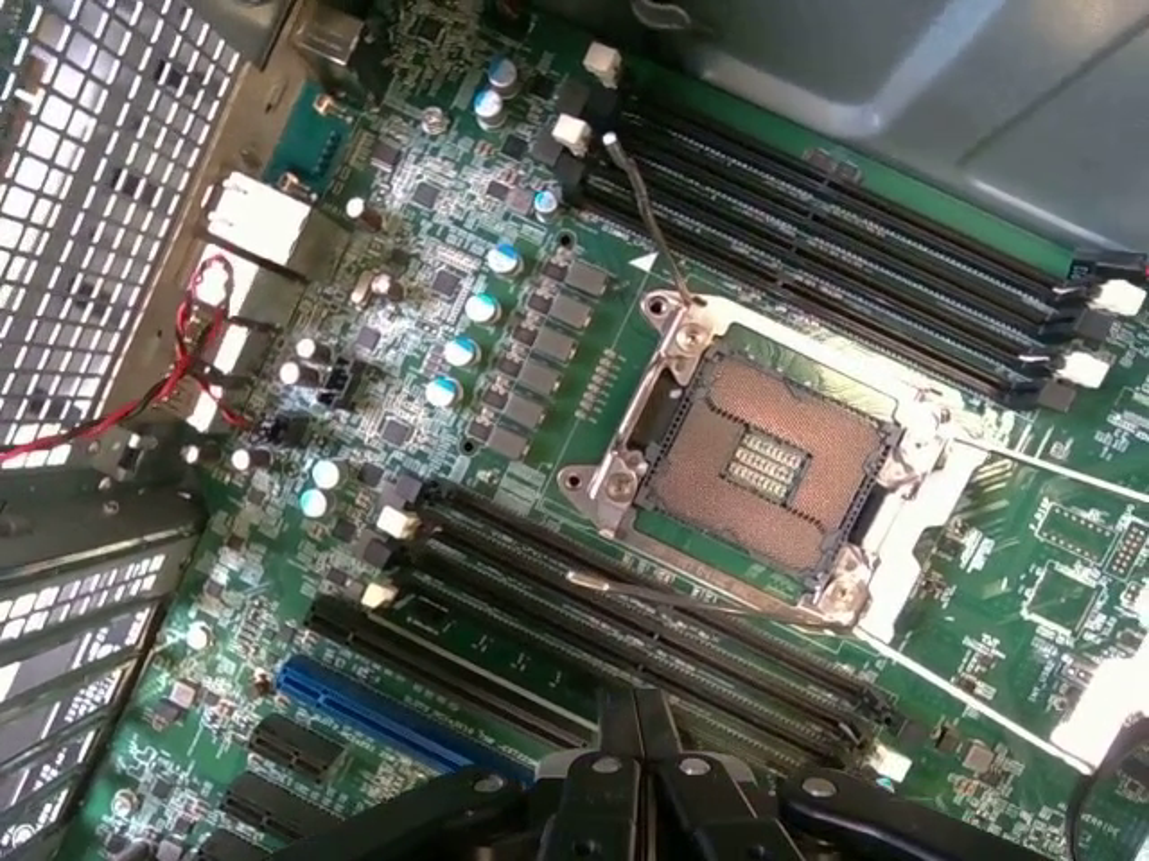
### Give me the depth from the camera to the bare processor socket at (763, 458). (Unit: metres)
approx. 0.203 metres

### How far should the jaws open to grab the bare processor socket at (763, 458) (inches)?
approx. 3.4 inches

